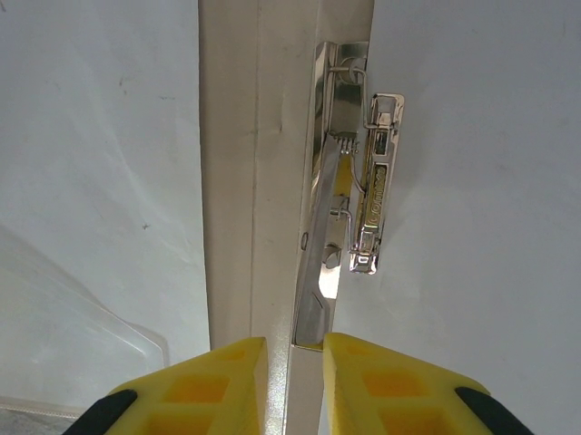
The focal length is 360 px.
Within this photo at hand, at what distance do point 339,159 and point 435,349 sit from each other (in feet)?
0.34

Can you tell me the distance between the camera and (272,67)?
0.12m

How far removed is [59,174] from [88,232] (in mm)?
27

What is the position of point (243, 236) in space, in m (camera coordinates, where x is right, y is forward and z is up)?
(-0.020, 0.150, -0.008)

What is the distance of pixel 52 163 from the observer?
0.477 feet

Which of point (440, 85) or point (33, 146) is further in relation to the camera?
point (33, 146)

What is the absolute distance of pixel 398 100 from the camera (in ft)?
0.41

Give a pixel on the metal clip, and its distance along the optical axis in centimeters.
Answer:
(364, 198), 13.6 centimeters

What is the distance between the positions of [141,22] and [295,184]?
79 millimetres

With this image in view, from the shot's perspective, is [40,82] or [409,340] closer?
[40,82]

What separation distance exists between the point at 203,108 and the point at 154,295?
91mm

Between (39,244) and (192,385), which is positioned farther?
(39,244)

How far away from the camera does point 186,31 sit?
12.2 cm

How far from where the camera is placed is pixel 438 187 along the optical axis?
13.5cm

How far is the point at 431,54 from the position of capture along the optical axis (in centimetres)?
11.8

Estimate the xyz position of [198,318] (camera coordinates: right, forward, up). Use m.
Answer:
(-0.045, 0.169, -0.048)

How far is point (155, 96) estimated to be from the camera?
13.1cm

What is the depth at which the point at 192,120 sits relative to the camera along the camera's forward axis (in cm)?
13.3
